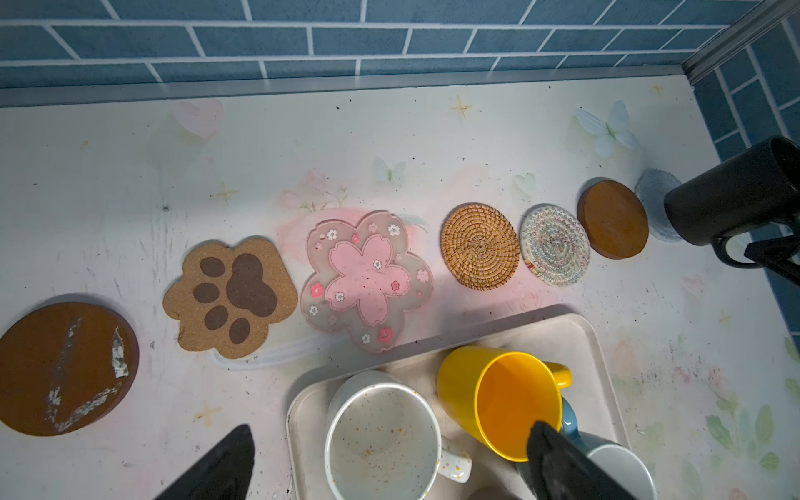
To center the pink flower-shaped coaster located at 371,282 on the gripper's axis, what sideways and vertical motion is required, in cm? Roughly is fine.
left: 2 centimetres, then down: 8 centimetres
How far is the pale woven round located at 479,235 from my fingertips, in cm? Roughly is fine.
around 30 centimetres
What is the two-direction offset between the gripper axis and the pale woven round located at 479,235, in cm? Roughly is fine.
right: 11 centimetres, then down: 4 centimetres
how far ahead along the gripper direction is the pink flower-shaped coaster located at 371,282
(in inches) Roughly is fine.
around 9 inches
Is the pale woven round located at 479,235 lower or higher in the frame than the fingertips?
higher
